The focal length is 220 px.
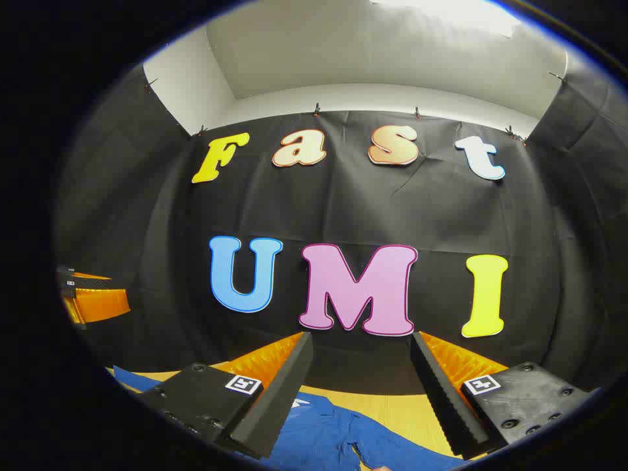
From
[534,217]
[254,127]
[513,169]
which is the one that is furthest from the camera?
[254,127]

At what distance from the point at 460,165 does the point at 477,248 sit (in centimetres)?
36.9

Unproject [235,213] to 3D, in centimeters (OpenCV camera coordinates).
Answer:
(-32.4, -10.0, 80.5)

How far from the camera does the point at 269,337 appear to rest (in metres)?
0.674

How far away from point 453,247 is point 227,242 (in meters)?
0.799

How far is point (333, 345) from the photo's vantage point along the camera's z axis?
1.917 ft

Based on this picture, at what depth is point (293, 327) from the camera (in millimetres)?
646

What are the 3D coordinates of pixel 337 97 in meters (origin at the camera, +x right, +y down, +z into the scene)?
(0.092, -0.984, 1.035)

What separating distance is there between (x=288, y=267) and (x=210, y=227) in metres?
0.413

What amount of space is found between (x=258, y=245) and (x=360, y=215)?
0.383 metres

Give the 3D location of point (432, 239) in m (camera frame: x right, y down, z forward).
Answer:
(0.354, 0.013, 0.554)

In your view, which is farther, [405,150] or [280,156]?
[280,156]

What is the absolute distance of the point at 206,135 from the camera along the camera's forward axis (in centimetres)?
107.8

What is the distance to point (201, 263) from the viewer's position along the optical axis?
0.806 m

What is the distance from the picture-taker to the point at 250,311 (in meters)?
0.706

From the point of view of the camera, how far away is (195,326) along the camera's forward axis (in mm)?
786

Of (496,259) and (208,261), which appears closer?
(496,259)

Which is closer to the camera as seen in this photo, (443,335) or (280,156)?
(443,335)

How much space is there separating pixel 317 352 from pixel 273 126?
1117mm

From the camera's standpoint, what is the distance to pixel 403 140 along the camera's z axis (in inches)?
28.08

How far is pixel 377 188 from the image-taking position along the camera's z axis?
2.209ft

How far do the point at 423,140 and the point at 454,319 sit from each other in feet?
2.546

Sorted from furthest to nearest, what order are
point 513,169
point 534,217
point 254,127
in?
1. point 254,127
2. point 513,169
3. point 534,217
